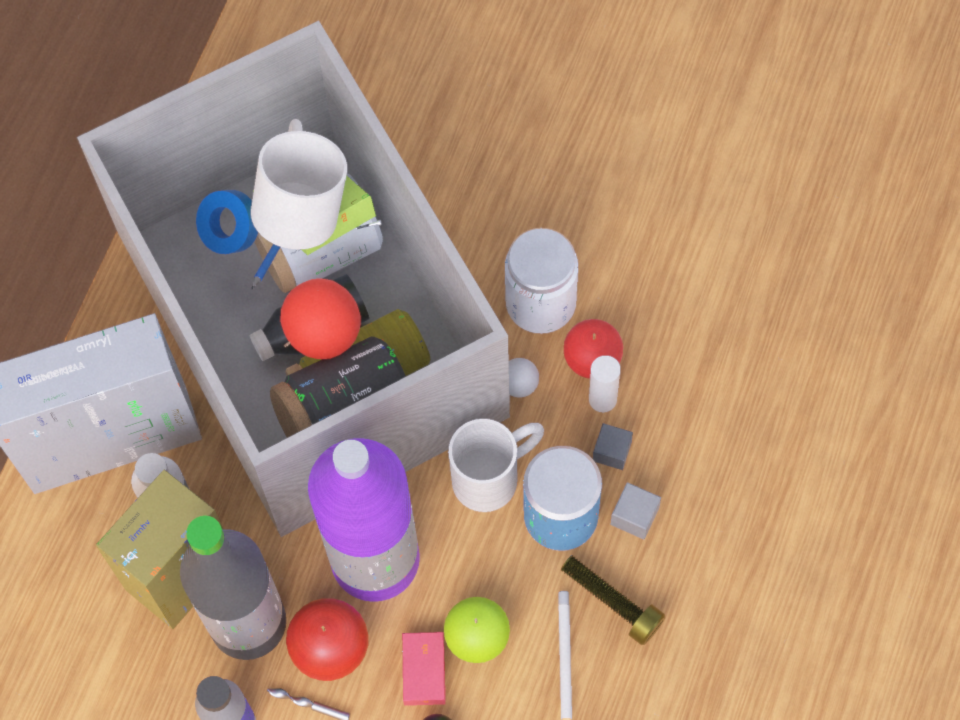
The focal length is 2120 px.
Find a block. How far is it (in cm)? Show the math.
Position in the image: (635, 511)
Edges: (626, 531), (644, 490)
Apparent size = √((644 - 626)² + (531 - 490)²) = 45 px
Physical size ≈ 4.5 cm
Depth = focal length · physical size / apparent size = 2120 · 4.5 / 45 = 212.0 cm
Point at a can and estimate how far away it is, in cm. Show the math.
Position in the image: (562, 497)
Edges: (524, 498), (599, 498)
Apparent size = 599 - 524 = 75 px
Physical size ≈ 7.1 cm
Depth = focal length · physical size / apparent size = 2120 · 7.1 / 75 = 200.7 cm
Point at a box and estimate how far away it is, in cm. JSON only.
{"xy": [155, 546], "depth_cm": 193.9}
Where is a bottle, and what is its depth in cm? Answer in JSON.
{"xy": [221, 700], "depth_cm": 190.5}
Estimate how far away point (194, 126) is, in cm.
210.2
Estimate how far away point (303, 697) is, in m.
2.041
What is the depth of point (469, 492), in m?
2.064
